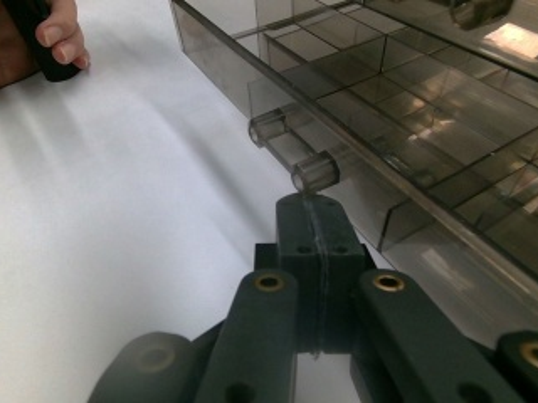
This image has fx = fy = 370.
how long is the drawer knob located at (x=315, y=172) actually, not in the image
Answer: 1.3 centimeters
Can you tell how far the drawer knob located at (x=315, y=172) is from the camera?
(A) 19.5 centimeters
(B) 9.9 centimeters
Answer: B
